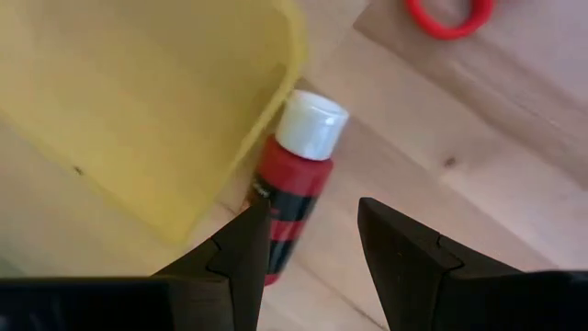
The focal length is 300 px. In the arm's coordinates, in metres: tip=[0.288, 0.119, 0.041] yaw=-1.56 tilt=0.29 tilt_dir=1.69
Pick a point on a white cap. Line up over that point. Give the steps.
White cap: at (313, 120)
Where the gripper would land: (341, 163)
Gap right in the image ≈ -0.011 m
Gap up in the image ≈ 0.027 m
Image right, in the arm's axes = (cos(yaw), sin(yaw)) = (cos(-1.56), sin(-1.56)) = (0.011, -1.000)
Image up, in the arm's axes = (-sin(yaw), cos(yaw)) = (1.000, 0.011)
Move = gap right * image right + gap up * image up = -0.011 * (0.011, -1.000) + 0.027 * (1.000, 0.011) = (0.027, 0.011) m
Goal = tip + move = (0.288, 0.119) + (0.027, 0.011) = (0.315, 0.130) m
Length of the move = sqrt(0.027^2 + 0.011^2) = 0.029 m
Already lined up (within 0.02 m)? 0.029 >= 0.02, so no
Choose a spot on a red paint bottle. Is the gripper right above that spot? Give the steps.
Red paint bottle: at (295, 166)
Where the gripper would land: (341, 163)
Gap right in the image ≈ -0.018 m
Gap up in the image ≈ 0.006 m
Image right, in the arm's axes = (cos(yaw), sin(yaw)) = (cos(-1.56), sin(-1.56)) = (0.011, -1.000)
Image up, in the arm's axes = (-sin(yaw), cos(yaw)) = (1.000, 0.011)
Move = gap right * image right + gap up * image up = -0.018 * (0.011, -1.000) + 0.006 * (1.000, 0.011) = (0.006, 0.018) m
Goal = tip + move = (0.288, 0.119) + (0.006, 0.018) = (0.294, 0.137) m
Length of the move = sqrt(0.006^2 + 0.018^2) = 0.019 m
Lined up (within 0.02 m)? 0.019 < 0.02, so yes
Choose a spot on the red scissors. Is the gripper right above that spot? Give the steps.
Red scissors: at (447, 33)
Where the gripper would land: (341, 163)
Gap right in the image ≈ 0.040 m
Gap up in the image ≈ 0.063 m
Image right, in the arm's axes = (cos(yaw), sin(yaw)) = (cos(-1.56), sin(-1.56)) = (0.011, -1.000)
Image up, in the arm's axes = (-sin(yaw), cos(yaw)) = (1.000, 0.011)
Move = gap right * image right + gap up * image up = 0.040 * (0.011, -1.000) + 0.063 * (1.000, 0.011) = (0.063, -0.039) m
Goal = tip + move = (0.288, 0.119) + (0.063, -0.039) = (0.351, 0.080) m
Length of the move = sqrt(0.063^2 + (-0.039)^2) = 0.074 m
Lined up (within 0.02 m)? 0.074 >= 0.02, so no
